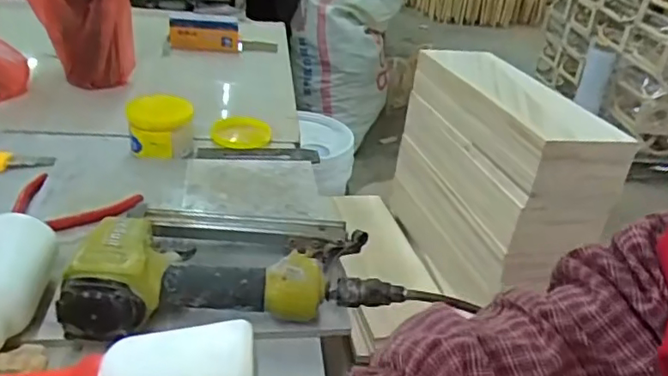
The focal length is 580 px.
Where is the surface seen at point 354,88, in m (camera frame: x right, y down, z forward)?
(0.074, -0.366, 2.150)

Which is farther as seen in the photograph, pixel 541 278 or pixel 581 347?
pixel 541 278

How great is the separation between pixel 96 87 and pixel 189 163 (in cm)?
30.0

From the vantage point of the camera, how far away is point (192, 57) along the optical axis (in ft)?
3.455

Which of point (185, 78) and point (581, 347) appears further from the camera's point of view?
point (185, 78)

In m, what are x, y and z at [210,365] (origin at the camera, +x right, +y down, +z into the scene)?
(-0.080, 0.115, 0.377)

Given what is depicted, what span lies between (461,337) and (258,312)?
0.222m

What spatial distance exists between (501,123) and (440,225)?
0.163m

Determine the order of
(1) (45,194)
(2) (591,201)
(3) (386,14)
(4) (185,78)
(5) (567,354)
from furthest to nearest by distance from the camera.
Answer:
1. (3) (386,14)
2. (4) (185,78)
3. (1) (45,194)
4. (2) (591,201)
5. (5) (567,354)

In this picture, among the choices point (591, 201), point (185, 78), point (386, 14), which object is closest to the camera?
point (591, 201)

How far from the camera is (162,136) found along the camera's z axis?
68.8 cm

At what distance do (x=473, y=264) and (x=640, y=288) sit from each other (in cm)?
30.7

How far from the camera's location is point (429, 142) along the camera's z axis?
70.3 centimetres

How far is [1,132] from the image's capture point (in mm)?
726

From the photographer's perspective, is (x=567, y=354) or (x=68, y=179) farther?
(x=68, y=179)

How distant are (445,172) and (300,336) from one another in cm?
27.4

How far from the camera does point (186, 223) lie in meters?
0.535

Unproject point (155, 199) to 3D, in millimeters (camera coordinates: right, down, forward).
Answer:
(-194, 13, 636)

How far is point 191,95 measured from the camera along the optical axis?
110.3cm

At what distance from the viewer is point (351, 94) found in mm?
2166

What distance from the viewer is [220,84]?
1.080 meters

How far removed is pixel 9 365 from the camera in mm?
402

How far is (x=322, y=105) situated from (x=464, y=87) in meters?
1.565
